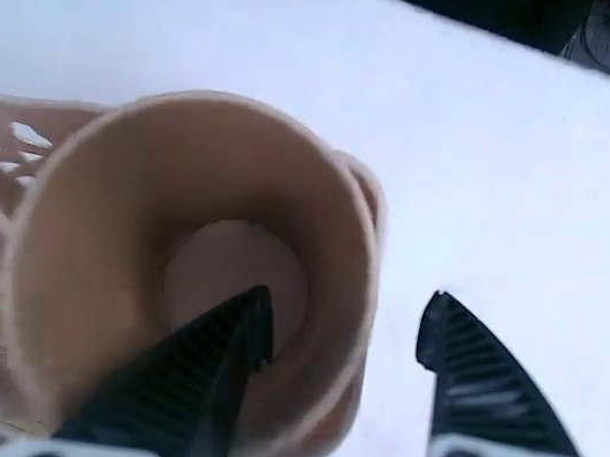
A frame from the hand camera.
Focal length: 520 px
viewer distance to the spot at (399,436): 0.26 metres
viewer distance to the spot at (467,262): 0.29 metres
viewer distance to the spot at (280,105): 0.31 metres
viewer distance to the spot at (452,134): 0.31 metres
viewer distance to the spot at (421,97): 0.31 metres
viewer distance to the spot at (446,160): 0.30 metres
